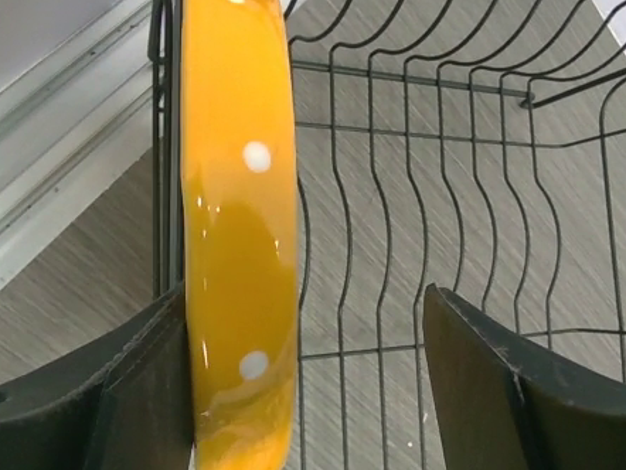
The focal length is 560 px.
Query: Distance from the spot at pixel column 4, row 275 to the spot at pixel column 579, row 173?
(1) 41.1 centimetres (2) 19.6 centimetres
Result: (1)
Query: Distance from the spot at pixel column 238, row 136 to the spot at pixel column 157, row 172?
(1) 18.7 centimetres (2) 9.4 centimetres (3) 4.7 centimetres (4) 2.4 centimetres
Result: (1)
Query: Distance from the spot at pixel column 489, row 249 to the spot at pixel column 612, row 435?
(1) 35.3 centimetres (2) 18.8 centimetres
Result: (1)
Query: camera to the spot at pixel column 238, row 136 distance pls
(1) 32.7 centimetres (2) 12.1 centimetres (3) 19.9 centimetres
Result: (2)
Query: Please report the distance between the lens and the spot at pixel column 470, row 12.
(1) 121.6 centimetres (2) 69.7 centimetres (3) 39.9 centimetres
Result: (3)
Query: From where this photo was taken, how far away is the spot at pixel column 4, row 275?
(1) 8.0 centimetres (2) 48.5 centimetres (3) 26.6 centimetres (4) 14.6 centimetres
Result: (3)
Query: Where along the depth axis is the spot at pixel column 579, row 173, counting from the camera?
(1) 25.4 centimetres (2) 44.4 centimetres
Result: (2)
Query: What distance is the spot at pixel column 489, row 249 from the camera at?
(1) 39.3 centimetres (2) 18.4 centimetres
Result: (1)
